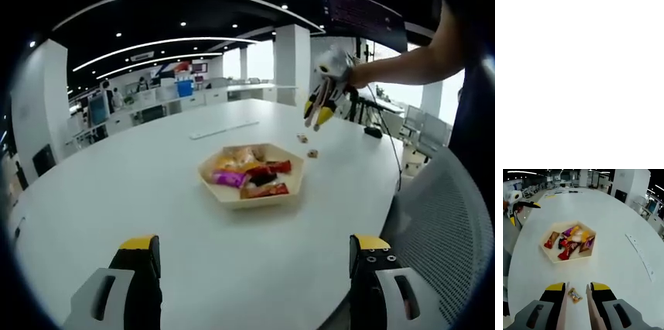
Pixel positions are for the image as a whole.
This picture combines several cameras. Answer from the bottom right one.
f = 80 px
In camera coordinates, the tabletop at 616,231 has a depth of 38.6 centimetres.
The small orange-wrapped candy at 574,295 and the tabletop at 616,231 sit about 36.5 centimetres from each other.
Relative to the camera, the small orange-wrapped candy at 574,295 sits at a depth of 18.2 centimetres.
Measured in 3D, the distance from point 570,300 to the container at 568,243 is 19.1 centimetres.
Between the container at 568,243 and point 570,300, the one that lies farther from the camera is the container at 568,243.
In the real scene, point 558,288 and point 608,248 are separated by 26.6 centimetres, point to point.
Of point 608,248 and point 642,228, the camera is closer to point 608,248.
